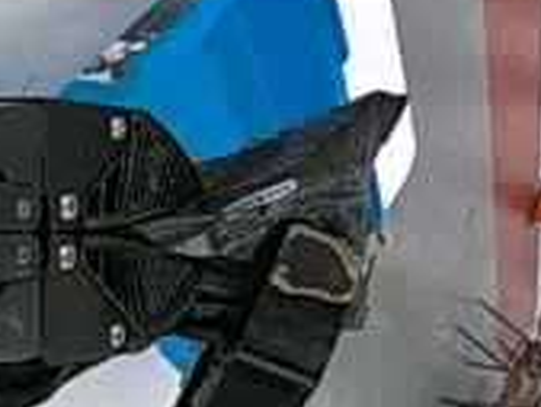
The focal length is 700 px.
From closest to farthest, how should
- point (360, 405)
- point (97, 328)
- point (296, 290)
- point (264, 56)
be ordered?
point (97, 328)
point (296, 290)
point (264, 56)
point (360, 405)

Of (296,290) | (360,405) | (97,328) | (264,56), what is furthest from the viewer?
(360,405)

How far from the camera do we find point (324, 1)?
47.0 centimetres

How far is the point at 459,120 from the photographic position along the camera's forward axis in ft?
10.39

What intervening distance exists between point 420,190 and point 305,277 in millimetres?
2922

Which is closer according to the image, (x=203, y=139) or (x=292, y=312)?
(x=292, y=312)

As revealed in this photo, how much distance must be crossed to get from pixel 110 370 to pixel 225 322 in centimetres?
33.4

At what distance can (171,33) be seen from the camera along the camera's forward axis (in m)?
0.38

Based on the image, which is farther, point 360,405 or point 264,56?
point 360,405

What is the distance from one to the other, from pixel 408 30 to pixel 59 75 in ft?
7.36

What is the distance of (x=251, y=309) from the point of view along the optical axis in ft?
0.66

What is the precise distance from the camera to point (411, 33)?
8.277 ft

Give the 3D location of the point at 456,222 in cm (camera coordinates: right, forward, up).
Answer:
(97.2, 352.9, -9.9)

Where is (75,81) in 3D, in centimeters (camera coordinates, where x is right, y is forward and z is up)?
(-10.3, 41.5, 6.7)

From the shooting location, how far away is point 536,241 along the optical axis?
5213 millimetres

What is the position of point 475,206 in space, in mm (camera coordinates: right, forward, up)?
(1131, 3707, -15)

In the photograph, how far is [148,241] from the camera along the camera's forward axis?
0.18 m

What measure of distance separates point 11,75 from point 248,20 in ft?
0.55

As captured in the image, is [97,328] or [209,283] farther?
[209,283]

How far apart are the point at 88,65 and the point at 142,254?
27.6 cm

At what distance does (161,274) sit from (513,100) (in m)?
3.85

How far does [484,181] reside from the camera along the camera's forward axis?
12.210 feet

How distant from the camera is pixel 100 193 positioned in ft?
0.56
